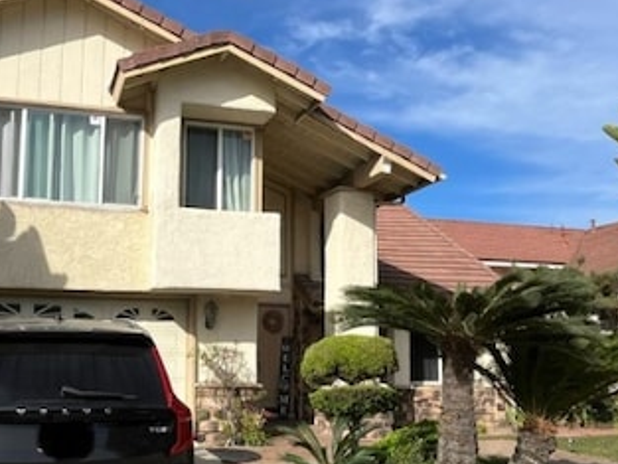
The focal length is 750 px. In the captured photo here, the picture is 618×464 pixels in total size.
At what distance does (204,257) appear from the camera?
38.4 feet

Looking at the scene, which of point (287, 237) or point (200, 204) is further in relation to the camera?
point (287, 237)

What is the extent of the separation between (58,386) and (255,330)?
7676 millimetres

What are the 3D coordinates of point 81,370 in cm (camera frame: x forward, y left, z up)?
(514, 162, -98)

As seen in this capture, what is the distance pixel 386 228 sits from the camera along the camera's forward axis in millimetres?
18852

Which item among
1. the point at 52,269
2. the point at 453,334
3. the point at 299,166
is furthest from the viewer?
the point at 299,166

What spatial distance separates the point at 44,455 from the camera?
186 inches

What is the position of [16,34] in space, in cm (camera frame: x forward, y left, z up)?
(1208, 482, 326)

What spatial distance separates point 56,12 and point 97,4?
72 centimetres

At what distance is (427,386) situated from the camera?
48.4 feet

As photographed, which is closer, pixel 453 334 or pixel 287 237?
pixel 453 334

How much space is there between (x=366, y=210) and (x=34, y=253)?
581cm

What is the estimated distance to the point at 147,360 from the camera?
5.42 m

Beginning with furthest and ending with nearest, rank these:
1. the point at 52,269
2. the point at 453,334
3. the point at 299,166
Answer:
the point at 299,166, the point at 52,269, the point at 453,334

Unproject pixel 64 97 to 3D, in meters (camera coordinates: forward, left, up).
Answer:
(12.11, 4.05, 2.22)

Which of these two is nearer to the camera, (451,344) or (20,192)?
(451,344)

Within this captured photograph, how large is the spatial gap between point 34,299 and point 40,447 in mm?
7530

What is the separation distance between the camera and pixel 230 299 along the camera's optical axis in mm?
12506

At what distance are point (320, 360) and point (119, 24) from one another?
6.63 metres

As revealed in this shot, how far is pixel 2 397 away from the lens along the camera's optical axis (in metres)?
4.76

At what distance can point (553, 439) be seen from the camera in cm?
735

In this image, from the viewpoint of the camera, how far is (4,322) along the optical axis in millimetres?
5355

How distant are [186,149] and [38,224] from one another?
272 cm
